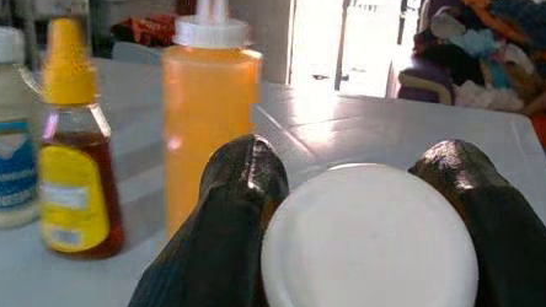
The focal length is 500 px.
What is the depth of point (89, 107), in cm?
29.0
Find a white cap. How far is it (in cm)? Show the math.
Location: (368, 270)
Endpoints: (263, 278), (477, 278)
Apparent size = 477 - 263 = 214 px
True size: about 2.7 cm
Depth = focal length * true size / apparent size = 500 * 2.7 / 214 = 6.3 cm
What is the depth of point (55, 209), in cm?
29.5
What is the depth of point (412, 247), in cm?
6.5
